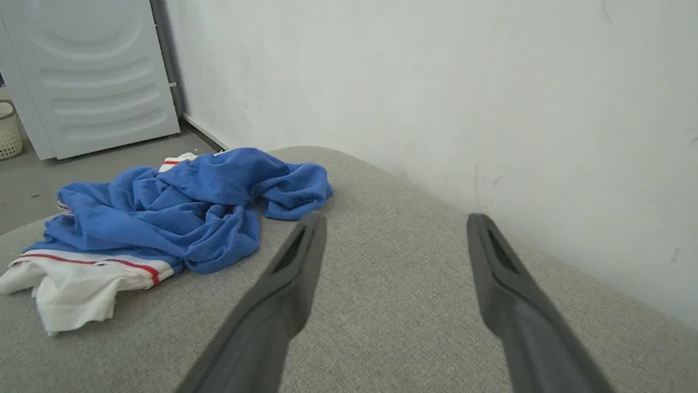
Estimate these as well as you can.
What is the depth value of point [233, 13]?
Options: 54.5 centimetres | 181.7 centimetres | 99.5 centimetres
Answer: 99.5 centimetres
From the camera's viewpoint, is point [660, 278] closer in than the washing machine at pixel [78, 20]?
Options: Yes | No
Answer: Yes
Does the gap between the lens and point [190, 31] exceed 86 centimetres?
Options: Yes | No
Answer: Yes
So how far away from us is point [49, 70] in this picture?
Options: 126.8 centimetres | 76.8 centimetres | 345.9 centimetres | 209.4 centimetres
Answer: 126.8 centimetres
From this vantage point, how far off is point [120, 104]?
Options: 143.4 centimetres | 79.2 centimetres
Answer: 143.4 centimetres
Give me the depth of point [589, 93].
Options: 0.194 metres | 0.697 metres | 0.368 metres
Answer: 0.368 metres
